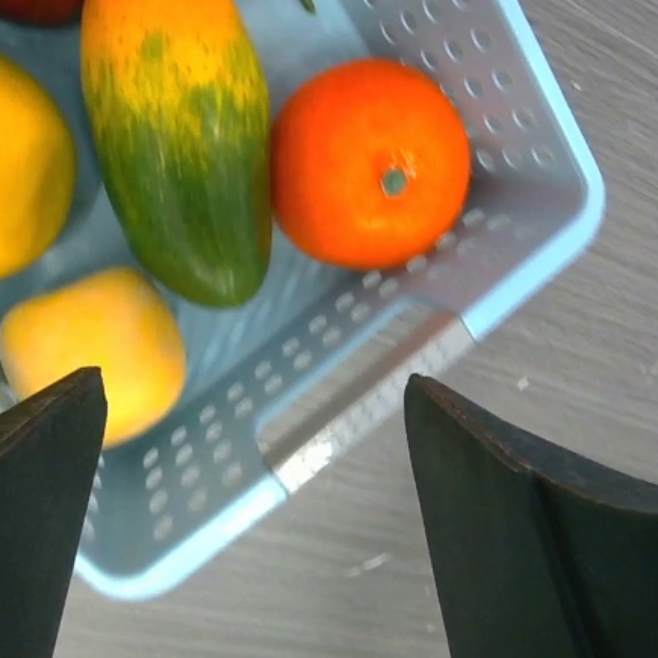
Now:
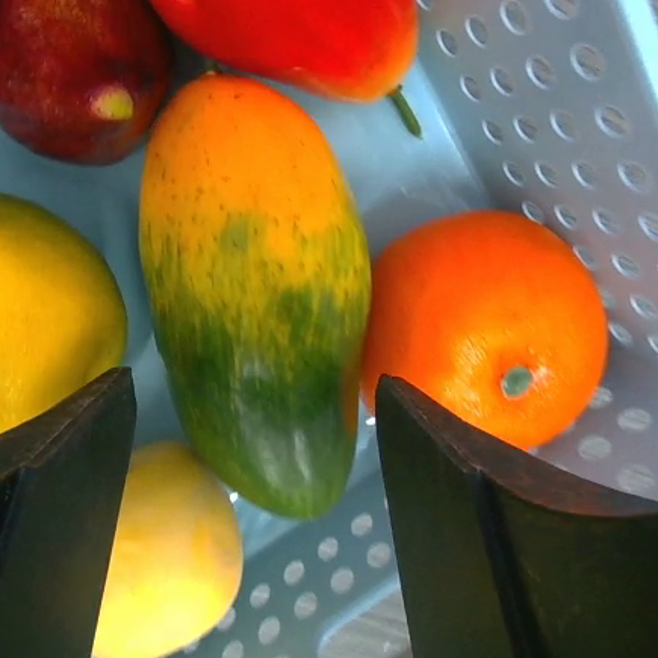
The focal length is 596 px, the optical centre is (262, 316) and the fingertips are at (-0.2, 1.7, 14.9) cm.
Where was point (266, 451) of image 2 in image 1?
[192, 236]
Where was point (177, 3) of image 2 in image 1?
out of view
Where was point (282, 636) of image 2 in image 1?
[224, 431]
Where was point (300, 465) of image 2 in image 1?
[220, 248]
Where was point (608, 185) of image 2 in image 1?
[448, 14]
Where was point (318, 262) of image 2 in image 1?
[218, 66]
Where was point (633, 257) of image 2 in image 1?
[476, 77]
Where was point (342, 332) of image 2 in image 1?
[244, 130]
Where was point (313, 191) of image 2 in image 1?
[212, 14]
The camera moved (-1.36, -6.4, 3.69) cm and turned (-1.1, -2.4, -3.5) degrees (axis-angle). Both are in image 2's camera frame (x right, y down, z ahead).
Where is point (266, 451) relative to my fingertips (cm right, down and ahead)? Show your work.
Match in image 1: (192, 236)
Lens distortion: small
Without the rotation = (192, 236) rotated by (1.1, 2.4, 3.5) degrees = (222, 221)
Parallax in y = 221 - 451 = -230 px
Pixels from centre = 221 - 316 = -95 px
Depth = (focal length * move down - pixels from centre * move ahead) / parallax = (596 * (-6.4) - (-95) * 3.69) / (-230) = (-3814.4 - (-350.55)) / (-230) = -3463.85 / (-230) = 15.1 cm
Right of the camera = (x - centre x) * depth / focal length = (266 - 262) * 15.1 / 596 = 0.1 cm
Down from the camera = (y - centre y) * depth / focal length = (451 - 316) * 15.1 / 596 = 3.4 cm
Offset = (right, down, depth) - fingertips = (0.1, 3.4, 15.1) - (-0.2, 1.7, 14.9) = (0.3, 1.7, 0.2) cm
Would closing now pinch that exact spot? maybe
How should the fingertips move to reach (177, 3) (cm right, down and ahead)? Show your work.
Match in image 1: out of view, so can't triangulate
Estimated depth ~ 13.1 cm
Right of the camera = (x - centre x) * depth / focal length = (177 - 262) * 13.1 / 596 = -1.9 cm
Down from the camera = (y - centre y) * depth / focal length = (3 - 316) * 13.1 / 596 = -6.9 cm
Offset = (right, down, depth) - fingertips = (-1.9, -6.9, 13.1) - (-0.2, 1.7, 14.9) = (-1.7, -8.6, -1.8) cm
Would closing now pinch that exact spot? no
